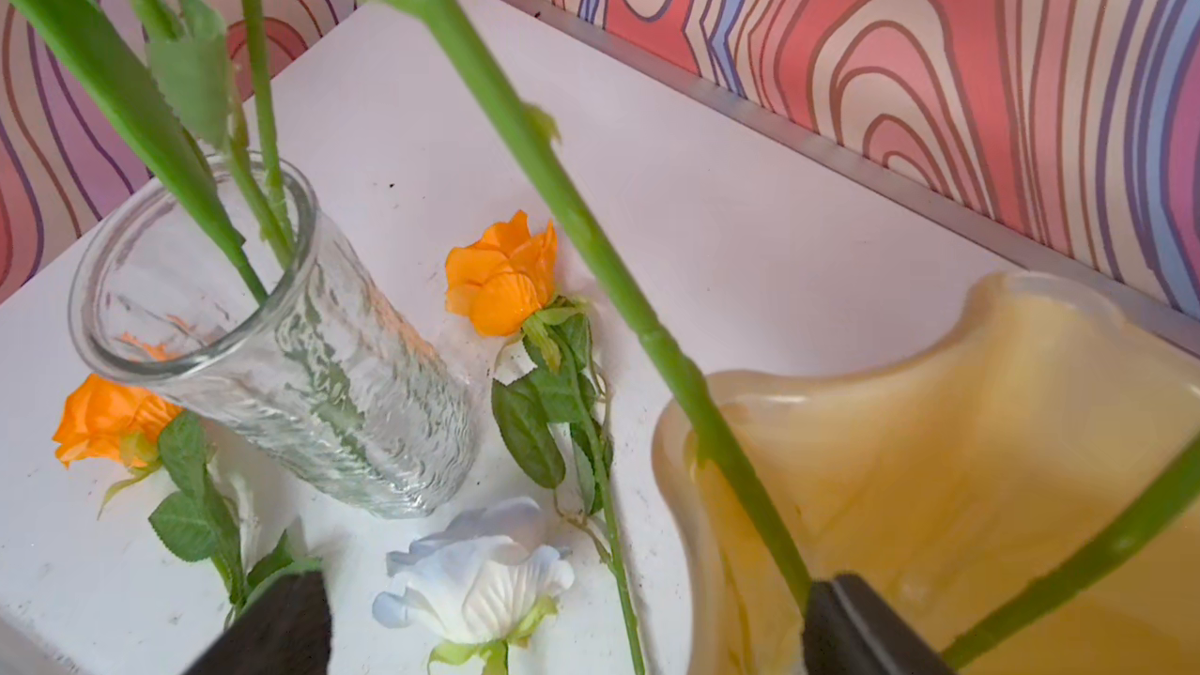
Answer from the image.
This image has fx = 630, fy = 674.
What's the actual width across the orange tulip at (500, 270) (centimeters)?
=> 6.2 centimetres
If I'm looking through this camera, how far away is the orange tulip at (500, 270) (centimeters)?
=> 35.5 centimetres
